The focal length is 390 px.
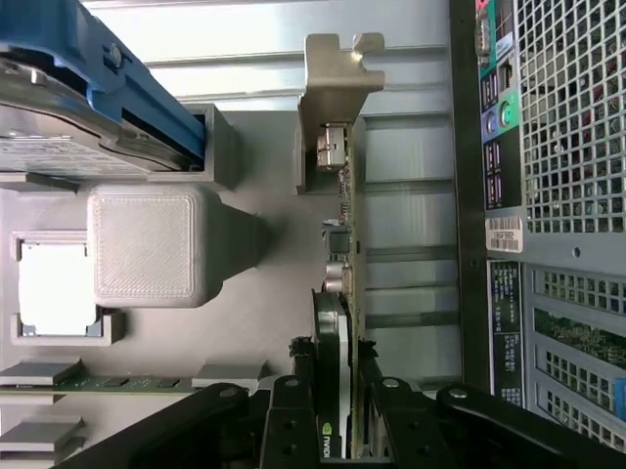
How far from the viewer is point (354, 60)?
120 mm

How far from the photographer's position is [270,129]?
227 millimetres

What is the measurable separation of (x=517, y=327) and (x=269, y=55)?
21.4 cm

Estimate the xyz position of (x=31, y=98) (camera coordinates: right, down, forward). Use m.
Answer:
(-0.067, -0.034, 0.091)

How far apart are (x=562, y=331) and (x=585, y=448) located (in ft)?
0.396

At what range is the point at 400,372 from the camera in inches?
9.12

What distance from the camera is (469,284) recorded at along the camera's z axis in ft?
0.705

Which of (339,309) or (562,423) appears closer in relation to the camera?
(339,309)

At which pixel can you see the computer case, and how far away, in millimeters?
(558,194), 153 millimeters

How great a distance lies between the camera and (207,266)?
3.54 inches

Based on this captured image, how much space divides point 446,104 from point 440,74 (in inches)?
0.71

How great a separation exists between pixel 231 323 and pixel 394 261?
0.341ft

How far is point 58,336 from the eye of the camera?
0.214 m

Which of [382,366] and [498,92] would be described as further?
[382,366]

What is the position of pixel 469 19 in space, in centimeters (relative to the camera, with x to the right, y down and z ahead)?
(8.6, -12.1, 20.8)

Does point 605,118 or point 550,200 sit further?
point 550,200

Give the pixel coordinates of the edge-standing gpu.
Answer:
(349, 219)

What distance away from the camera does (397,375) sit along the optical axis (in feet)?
0.760

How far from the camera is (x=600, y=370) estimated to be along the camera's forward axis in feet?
0.509
